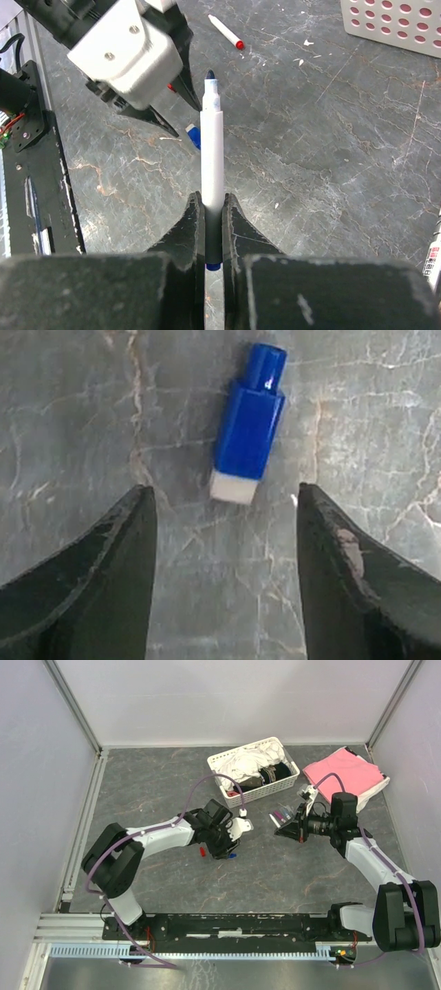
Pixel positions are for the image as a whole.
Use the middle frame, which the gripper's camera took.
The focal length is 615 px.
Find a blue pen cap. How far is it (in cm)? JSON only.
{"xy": [249, 426], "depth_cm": 15.2}
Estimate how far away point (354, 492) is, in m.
0.17
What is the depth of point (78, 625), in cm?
7.1
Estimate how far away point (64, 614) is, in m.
0.07
